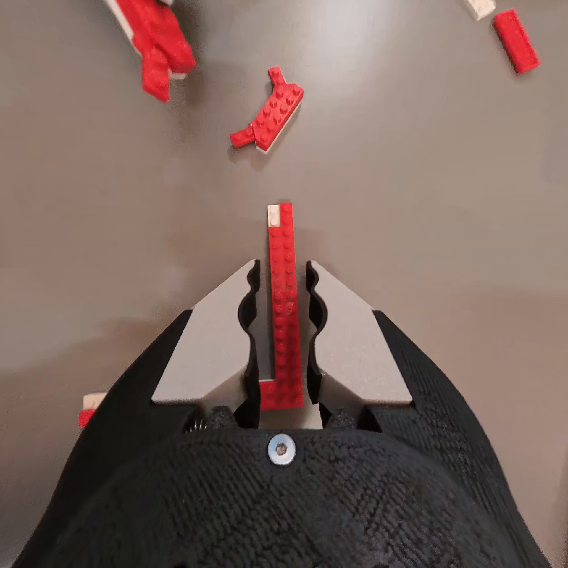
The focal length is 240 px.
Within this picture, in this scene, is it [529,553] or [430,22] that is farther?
[430,22]

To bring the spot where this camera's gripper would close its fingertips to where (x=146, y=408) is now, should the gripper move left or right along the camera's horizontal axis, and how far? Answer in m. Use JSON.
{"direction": "left", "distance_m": 0.035}

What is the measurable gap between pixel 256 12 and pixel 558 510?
0.401m

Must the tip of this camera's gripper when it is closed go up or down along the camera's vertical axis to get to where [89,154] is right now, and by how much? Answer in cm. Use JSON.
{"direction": "up", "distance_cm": 7.0}

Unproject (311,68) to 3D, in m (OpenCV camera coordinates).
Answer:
(0.020, -0.155, 0.172)

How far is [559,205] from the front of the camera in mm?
178

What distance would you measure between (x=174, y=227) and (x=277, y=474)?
0.149 metres

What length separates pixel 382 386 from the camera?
6.6 centimetres

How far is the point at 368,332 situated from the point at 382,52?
0.216 m

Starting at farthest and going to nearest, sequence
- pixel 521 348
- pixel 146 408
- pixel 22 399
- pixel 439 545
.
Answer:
pixel 521 348 > pixel 22 399 > pixel 146 408 > pixel 439 545

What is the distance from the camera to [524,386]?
16.4 centimetres

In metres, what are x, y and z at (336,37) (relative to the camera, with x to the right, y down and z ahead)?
(0.039, -0.181, 0.175)

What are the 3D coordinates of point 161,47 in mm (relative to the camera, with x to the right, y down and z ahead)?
(-42, -81, 82)

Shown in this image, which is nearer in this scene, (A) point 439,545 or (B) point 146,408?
(A) point 439,545

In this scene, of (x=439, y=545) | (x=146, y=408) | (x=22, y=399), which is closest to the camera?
(x=439, y=545)

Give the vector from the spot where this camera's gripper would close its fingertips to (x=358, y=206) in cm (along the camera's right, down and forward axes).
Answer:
(5.3, -4.0, 1.3)

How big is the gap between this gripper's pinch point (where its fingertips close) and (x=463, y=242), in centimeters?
13.1

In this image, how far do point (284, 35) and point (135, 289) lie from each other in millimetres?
206

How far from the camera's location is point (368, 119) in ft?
0.565

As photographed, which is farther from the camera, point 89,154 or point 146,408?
point 89,154

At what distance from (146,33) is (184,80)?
10.5cm

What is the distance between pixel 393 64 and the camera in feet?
0.581

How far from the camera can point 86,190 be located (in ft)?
0.500

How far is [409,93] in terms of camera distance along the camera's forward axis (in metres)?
0.176

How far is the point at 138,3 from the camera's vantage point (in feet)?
0.252

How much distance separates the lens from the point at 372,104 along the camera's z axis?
173 mm

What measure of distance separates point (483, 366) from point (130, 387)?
0.678 ft
